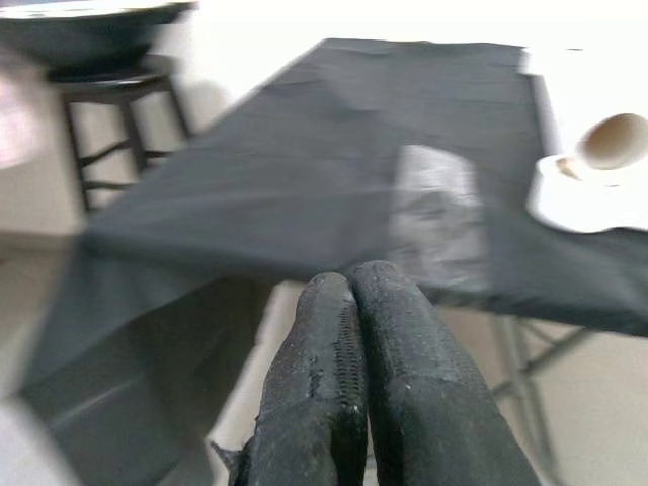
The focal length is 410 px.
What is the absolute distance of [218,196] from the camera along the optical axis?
11.98 inches

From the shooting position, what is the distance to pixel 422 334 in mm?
66

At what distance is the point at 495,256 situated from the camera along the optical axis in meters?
0.257

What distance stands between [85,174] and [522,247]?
930mm

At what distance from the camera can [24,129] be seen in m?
0.845

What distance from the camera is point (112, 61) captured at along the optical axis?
2.574ft

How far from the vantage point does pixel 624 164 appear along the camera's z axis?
296mm

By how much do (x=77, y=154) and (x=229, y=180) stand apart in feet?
2.367

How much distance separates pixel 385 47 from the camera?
790 millimetres

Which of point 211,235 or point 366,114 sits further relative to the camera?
point 366,114

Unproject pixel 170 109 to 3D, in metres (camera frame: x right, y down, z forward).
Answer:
(-0.370, -0.301, 0.933)

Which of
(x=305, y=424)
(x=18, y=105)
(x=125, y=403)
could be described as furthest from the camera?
(x=18, y=105)

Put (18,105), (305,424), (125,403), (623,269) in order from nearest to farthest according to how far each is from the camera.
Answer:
(305,424) < (623,269) < (125,403) < (18,105)

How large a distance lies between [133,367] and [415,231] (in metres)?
0.237

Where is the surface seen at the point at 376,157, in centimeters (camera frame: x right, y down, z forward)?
(3.9, -7.5, 36.6)

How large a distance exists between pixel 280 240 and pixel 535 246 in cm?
16.5

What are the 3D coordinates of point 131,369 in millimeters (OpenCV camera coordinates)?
(-155, 98, 312)

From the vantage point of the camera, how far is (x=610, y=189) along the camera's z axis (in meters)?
0.277

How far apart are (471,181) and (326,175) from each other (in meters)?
0.116

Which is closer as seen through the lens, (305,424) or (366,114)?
(305,424)

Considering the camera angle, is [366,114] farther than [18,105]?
No

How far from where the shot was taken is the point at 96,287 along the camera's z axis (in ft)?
0.856

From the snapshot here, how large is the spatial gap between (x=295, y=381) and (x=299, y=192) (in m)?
0.258
